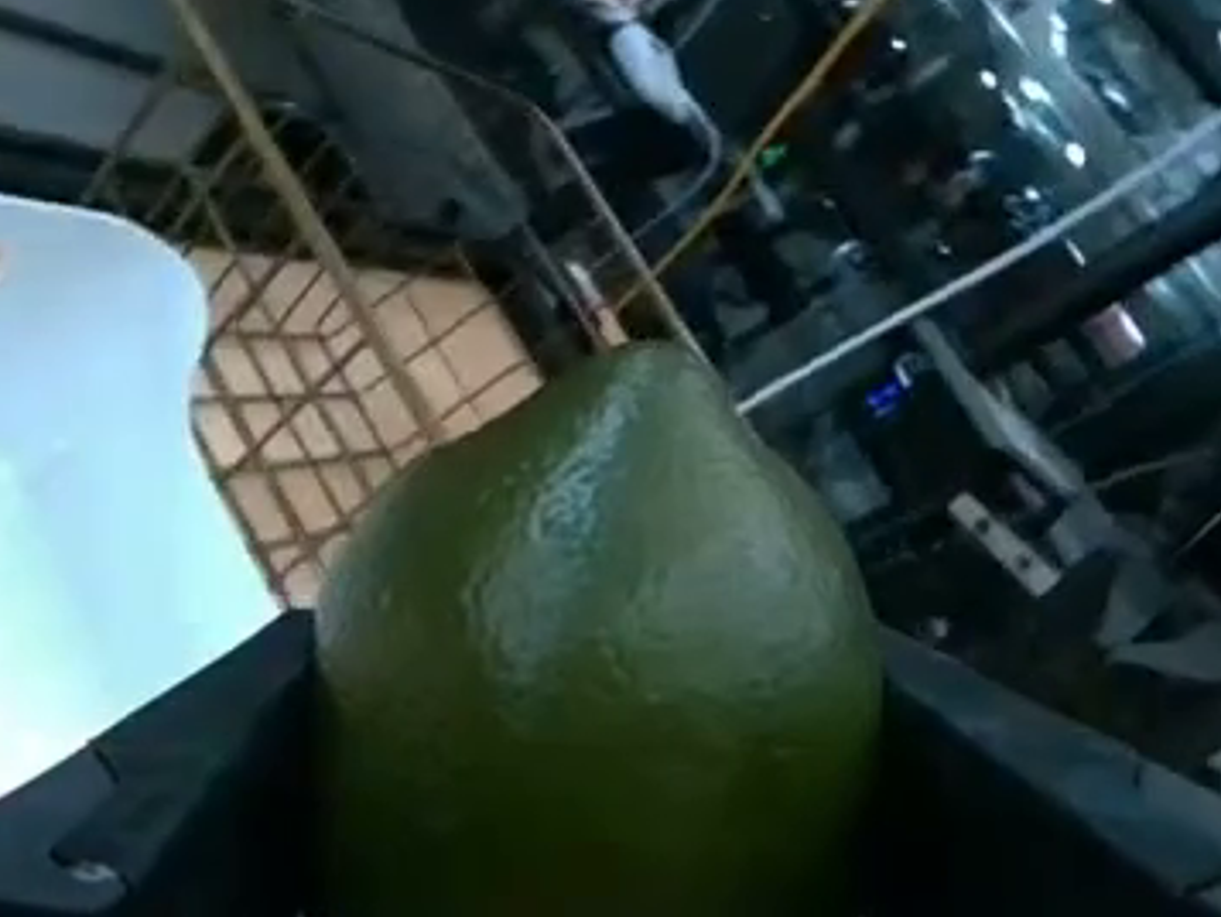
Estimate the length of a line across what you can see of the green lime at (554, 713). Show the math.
Actual size ≈ 4.2 cm
Edges: (323, 713), (880, 713)
Apparent size = 880 − 323 = 557 px
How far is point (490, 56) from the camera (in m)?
3.488
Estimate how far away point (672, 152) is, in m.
1.994
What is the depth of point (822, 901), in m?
0.082
